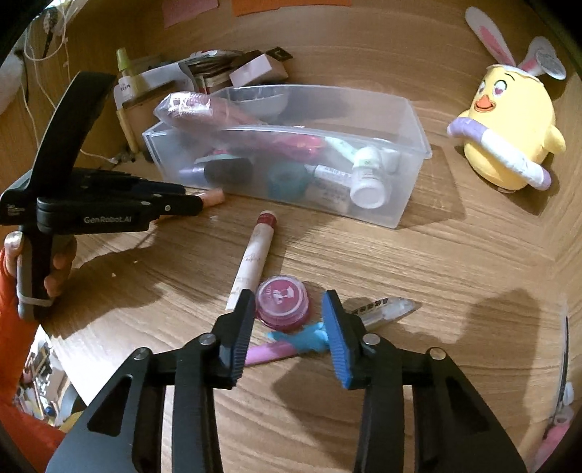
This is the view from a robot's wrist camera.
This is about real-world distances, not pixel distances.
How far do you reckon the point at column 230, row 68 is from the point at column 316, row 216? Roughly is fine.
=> approx 12 inches
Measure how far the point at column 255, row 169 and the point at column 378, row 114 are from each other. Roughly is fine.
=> Approximately 7 inches.
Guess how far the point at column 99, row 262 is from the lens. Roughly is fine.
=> That's 7 inches.
